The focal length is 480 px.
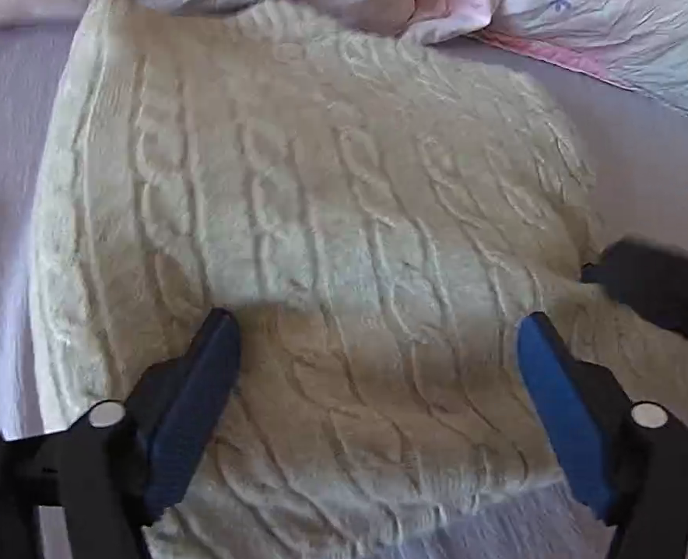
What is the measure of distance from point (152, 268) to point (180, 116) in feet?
0.174

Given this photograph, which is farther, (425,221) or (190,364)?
(425,221)

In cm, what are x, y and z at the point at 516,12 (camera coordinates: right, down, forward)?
(13.0, -19.9, 30.4)

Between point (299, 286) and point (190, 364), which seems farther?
point (299, 286)

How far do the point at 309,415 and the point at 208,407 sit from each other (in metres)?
0.025

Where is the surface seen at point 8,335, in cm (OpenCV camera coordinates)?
(-11.8, 2.5, 13.8)

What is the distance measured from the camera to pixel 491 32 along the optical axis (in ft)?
1.093

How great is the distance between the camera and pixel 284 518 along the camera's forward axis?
105mm

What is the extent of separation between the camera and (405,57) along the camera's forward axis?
21.5cm

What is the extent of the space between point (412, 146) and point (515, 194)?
43 millimetres

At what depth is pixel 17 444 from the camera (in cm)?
7.2

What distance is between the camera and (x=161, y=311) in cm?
11.1

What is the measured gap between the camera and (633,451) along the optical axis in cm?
6.8

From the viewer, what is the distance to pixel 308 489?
10.3 centimetres

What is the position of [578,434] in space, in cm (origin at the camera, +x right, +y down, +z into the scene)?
(4.2, 3.0, 7.8)

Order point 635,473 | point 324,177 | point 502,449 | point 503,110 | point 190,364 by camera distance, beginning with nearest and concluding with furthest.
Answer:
point 635,473 → point 190,364 → point 502,449 → point 324,177 → point 503,110

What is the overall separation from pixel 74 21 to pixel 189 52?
0.094 m

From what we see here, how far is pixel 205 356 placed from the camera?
3.77 inches

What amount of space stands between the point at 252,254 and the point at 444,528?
12.3cm

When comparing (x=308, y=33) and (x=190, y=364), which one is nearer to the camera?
(x=190, y=364)

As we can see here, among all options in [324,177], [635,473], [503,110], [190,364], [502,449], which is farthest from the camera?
[503,110]

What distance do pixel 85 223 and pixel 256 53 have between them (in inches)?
4.62

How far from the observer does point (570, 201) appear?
184 millimetres
